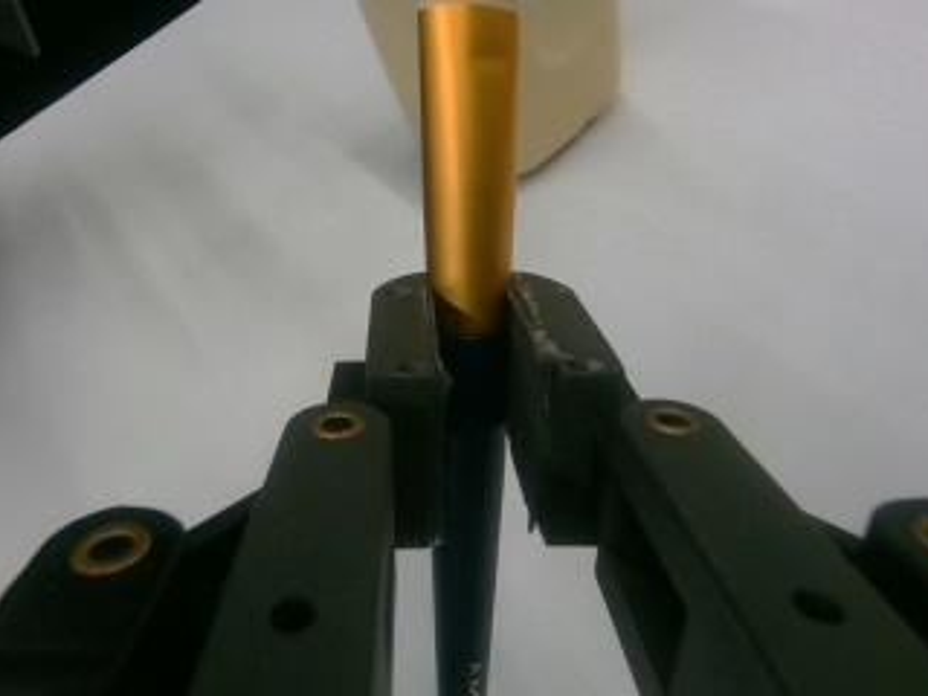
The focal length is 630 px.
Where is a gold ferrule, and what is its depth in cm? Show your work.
Position in the image: (468, 33)
Edges: (424, 169), (514, 169)
Size in pixels = 514 - 424 = 90 px
Real size ~ 1.2 cm
Distance from the camera = focal length * real size / size in pixels = 630 * 1.2 / 90 = 8.4 cm
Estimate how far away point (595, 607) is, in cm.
18.2
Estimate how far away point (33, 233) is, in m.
0.389
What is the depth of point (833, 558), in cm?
5.3
